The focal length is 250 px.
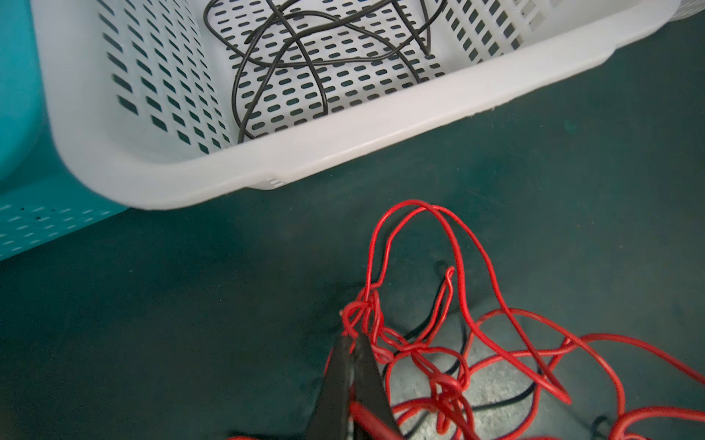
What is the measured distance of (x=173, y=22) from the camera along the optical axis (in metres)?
0.168

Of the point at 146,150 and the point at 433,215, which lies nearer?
the point at 146,150

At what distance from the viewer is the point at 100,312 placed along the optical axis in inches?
6.34

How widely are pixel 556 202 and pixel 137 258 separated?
0.312 metres

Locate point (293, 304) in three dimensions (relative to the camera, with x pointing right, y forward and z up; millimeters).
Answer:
(-37, 167, -59)

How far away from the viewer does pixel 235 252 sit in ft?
0.572

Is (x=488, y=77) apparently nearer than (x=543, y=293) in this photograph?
Yes

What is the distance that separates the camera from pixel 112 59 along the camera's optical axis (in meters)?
0.101

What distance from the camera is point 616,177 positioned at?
20.2 cm

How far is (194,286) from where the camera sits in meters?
0.167

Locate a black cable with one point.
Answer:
(317, 76)

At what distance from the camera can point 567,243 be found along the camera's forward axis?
0.186 metres

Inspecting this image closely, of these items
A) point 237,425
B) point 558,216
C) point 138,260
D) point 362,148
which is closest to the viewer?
point 362,148

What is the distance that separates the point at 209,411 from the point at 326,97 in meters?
0.218

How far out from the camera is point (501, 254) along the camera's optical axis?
0.596 feet

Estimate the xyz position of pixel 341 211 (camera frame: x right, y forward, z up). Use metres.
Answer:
(-0.005, 0.185, 0.000)

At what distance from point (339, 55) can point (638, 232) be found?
27.2cm

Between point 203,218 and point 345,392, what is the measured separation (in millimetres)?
159
